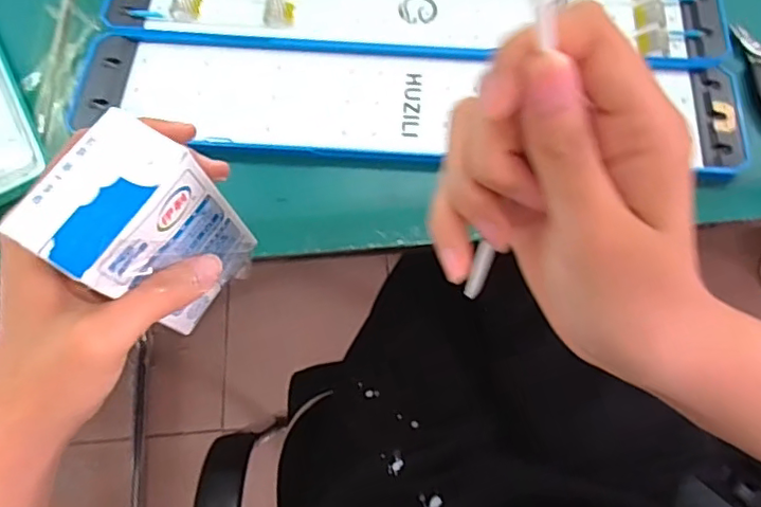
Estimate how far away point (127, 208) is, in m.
0.253
